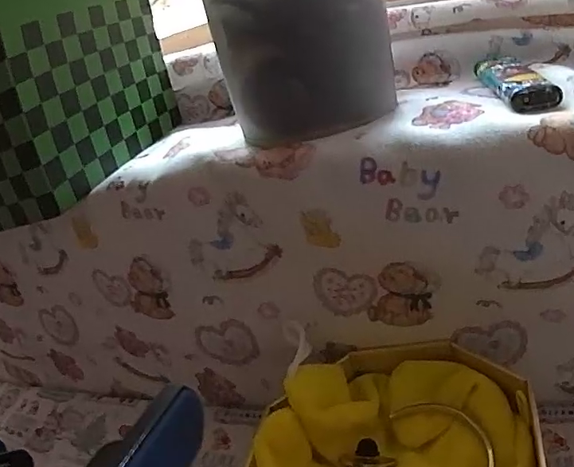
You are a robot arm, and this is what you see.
Give me the depth of the spot at (202, 191). I need it in mm. -> around 213 mm
Give me the depth of the spot at (320, 30). I need it in mm. -> around 186 mm
Give me the depth of the spot at (394, 363). I need it in mm. -> around 220 mm
Give me the depth of the spot at (184, 425). I need it in mm. -> around 102 mm
